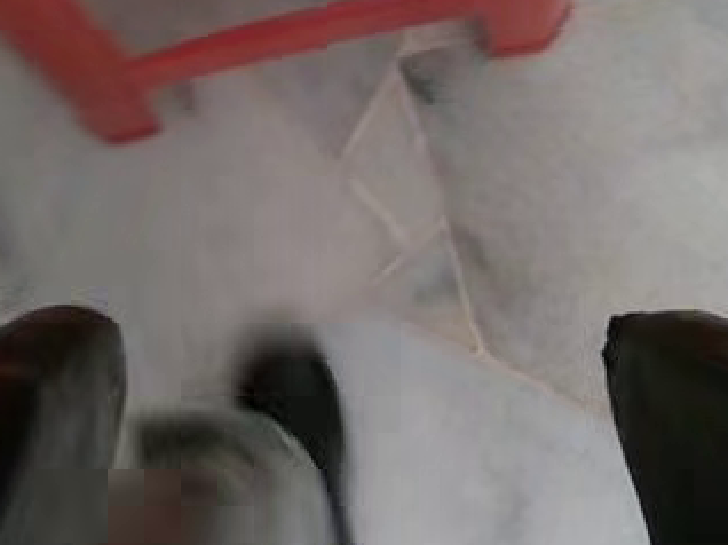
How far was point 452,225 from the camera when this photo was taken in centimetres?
61.5

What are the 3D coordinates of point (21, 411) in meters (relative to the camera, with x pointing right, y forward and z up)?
(-0.027, 0.071, -0.011)

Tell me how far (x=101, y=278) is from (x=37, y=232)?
2.26 inches

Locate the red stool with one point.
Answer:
[328,26]

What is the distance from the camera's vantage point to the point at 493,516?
2.002 feet

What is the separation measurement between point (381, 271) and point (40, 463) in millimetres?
545

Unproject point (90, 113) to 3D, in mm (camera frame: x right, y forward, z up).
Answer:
(-172, 566, 100)

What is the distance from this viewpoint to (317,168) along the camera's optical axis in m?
0.63

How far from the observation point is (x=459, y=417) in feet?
2.01

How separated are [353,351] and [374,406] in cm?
3.9

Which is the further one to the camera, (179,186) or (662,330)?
(179,186)

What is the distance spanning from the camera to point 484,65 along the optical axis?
0.62 m

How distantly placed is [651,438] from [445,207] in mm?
524

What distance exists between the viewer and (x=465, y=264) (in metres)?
0.61

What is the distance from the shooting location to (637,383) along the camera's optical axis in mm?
99

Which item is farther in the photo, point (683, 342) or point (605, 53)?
point (605, 53)

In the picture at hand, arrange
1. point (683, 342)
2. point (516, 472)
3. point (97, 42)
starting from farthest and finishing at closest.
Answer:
point (516, 472) → point (97, 42) → point (683, 342)

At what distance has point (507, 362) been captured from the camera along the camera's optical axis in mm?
613
